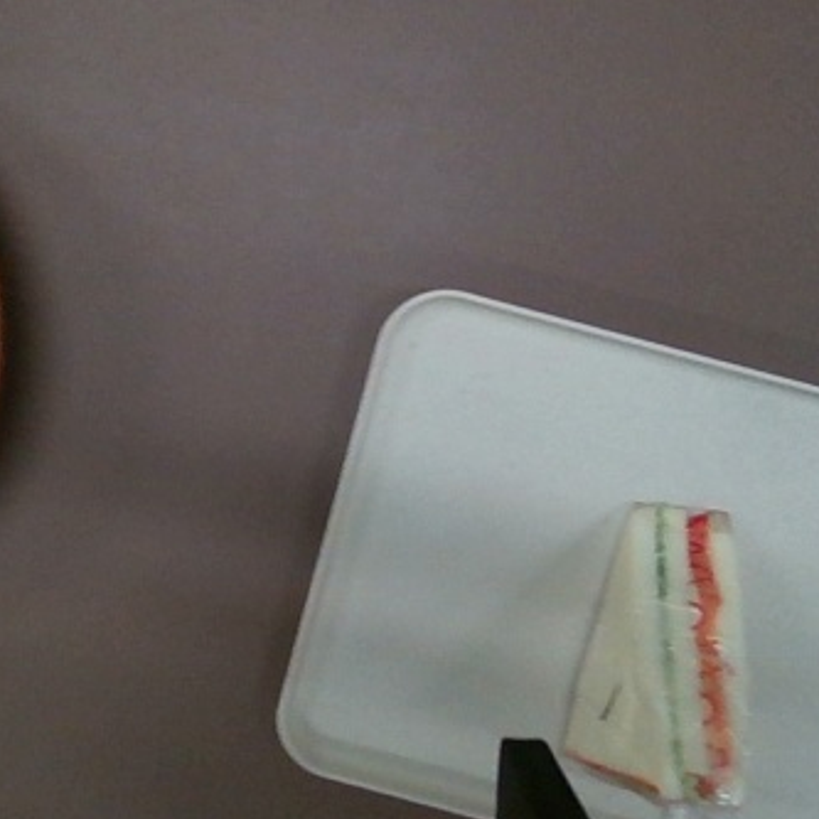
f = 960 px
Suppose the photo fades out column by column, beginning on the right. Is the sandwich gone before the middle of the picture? Yes
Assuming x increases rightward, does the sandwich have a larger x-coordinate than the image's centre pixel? Yes
